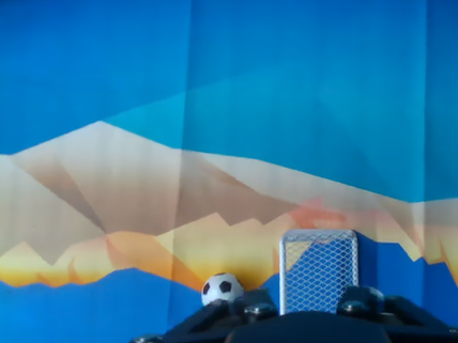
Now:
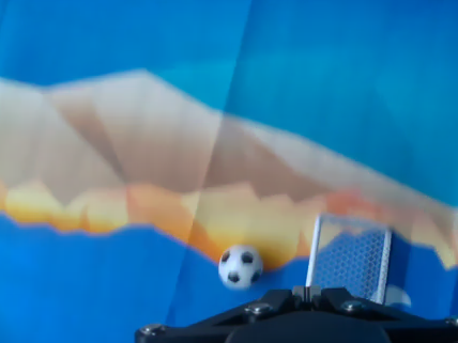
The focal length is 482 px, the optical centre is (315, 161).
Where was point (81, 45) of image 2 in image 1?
[38, 109]
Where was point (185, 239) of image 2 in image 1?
[168, 276]
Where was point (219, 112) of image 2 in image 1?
[178, 148]
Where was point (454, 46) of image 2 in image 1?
[389, 49]
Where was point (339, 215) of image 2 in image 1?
[306, 229]
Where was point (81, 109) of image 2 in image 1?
[50, 169]
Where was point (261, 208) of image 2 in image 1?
[233, 234]
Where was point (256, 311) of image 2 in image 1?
on the gripper
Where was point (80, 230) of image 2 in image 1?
[70, 283]
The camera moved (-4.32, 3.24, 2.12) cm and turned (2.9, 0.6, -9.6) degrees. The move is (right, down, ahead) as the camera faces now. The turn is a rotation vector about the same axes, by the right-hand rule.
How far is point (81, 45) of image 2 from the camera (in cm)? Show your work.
Match in image 1: (38, 109)
Lens distortion: small
Corrected for the turn = (38, 109) rotated by (-2.9, -0.6, 9.6) degrees = (44, 87)
Disparity in y = 87 - 45 = 42 px
Pixels from centre = 87 - 161 = -74 px
Depth = (focal length * move down - pixels from centre * move ahead) / disparity = (482 * 3.24 - (-74) * 2.12) / 42 = (1561.68 - (-156.88)) / 42 = 1718.56 / 42 = 40.9 cm
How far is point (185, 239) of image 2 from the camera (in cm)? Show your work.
Match in image 1: (168, 276)
Lens distortion: small
Corrected for the turn = (168, 276) rotated by (-2.9, -0.6, 9.6) degrees = (141, 275)
Disparity in x = 141 - 185 = -44 px
Pixels from centre = 141 - 315 = -174 px
Depth = (focal length * move right - pixels from centre * move ahead) / disparity = (482 * (-4.32) - (-174) * 2.12) / (-44) = (-2082.24 - (-368.88)) / (-44) = -1713.36 / (-44) = 38.9 cm
